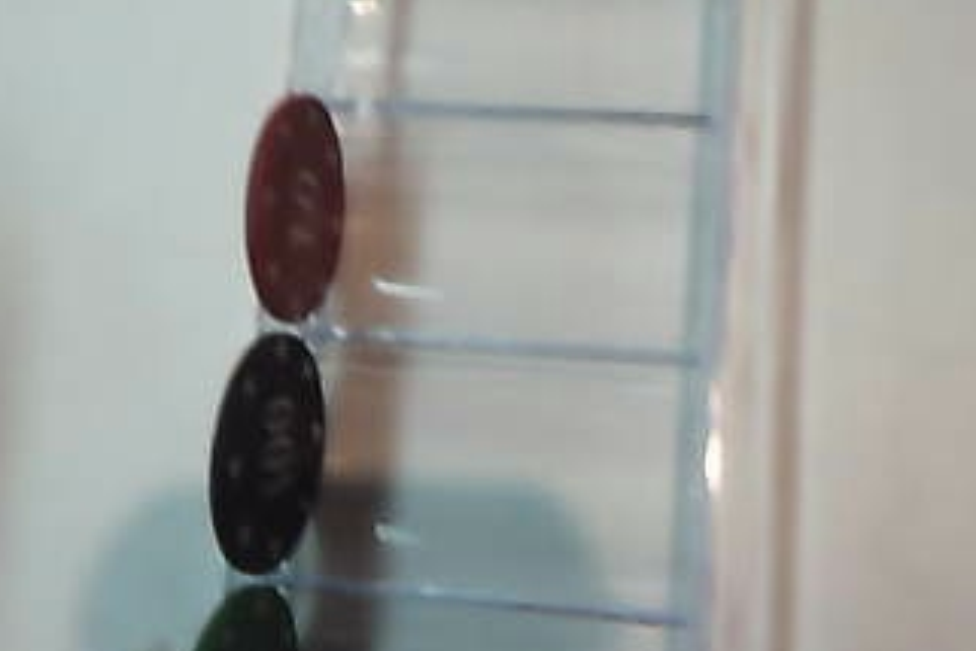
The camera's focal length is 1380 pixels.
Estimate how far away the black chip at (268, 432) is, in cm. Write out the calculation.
Actual span ≈ 3.8 cm
Edge pixels: (260, 574), (275, 331)
Span in the image = √((275 − 260)² + (574 − 331)²) = 243 px
Distance from the camera = focal length × actual span / span in the image = 1380 × 3.8 / 243 = 21.6 cm
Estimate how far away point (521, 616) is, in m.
0.230
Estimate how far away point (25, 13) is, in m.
0.270
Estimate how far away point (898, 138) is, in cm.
23.8
